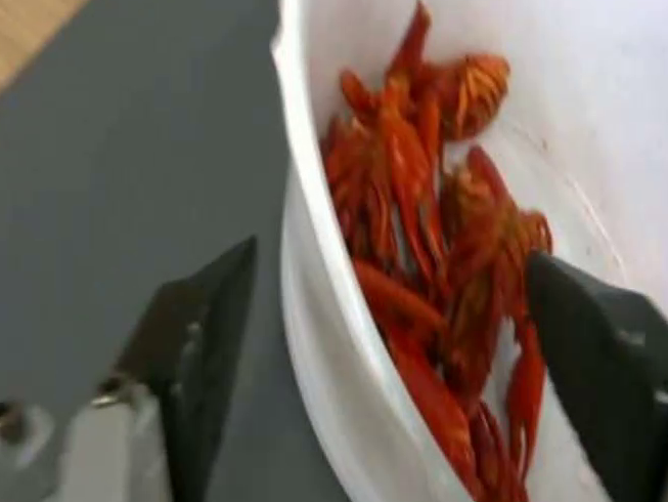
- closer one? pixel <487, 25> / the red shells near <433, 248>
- Between pixel <487, 25> and the red shells near <433, 248>, the one that comes first in depth is the red shells near <433, 248>.
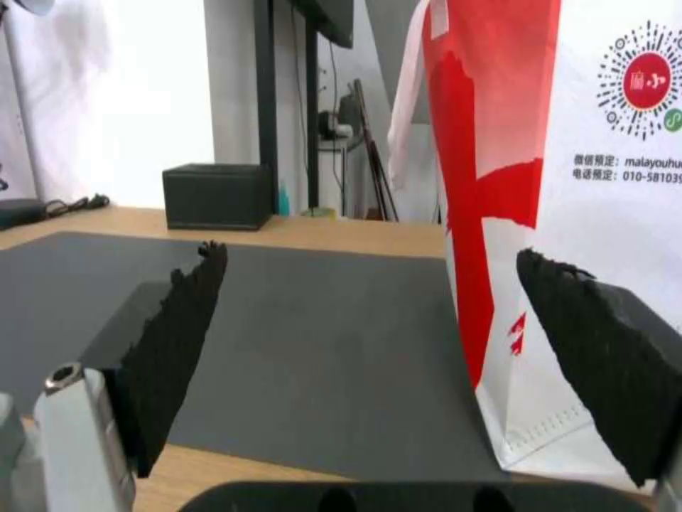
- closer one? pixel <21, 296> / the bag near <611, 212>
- Between pixel <21, 296> and the bag near <611, 212>, the one that comes first in depth is the bag near <611, 212>.
